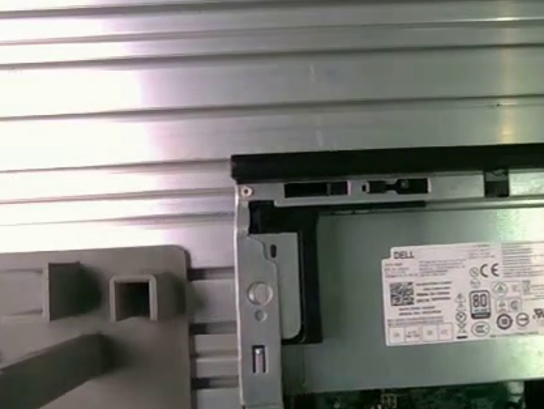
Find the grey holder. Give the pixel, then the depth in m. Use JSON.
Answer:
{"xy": [45, 374], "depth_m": 0.301}

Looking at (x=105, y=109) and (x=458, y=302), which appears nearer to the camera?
(x=458, y=302)

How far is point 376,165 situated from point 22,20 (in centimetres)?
32.8

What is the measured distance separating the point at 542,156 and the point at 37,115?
0.351 m

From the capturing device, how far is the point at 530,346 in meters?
0.211

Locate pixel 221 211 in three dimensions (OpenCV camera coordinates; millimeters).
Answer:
(-36, 5, 388)

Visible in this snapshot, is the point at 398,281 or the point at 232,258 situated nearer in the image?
the point at 398,281

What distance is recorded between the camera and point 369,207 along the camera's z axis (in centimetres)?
21.9

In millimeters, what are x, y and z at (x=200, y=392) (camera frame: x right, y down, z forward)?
(-52, 137, 376)

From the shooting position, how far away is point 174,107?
0.398 meters

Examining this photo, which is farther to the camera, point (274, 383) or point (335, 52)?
point (335, 52)

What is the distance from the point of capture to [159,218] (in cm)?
39.1

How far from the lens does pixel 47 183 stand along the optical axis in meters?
0.400

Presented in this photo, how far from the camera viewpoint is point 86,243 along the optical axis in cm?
39.4

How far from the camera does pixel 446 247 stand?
218 millimetres

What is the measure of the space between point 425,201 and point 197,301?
0.219m

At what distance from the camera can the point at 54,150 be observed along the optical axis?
15.84 inches

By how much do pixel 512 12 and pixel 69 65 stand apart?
0.336m
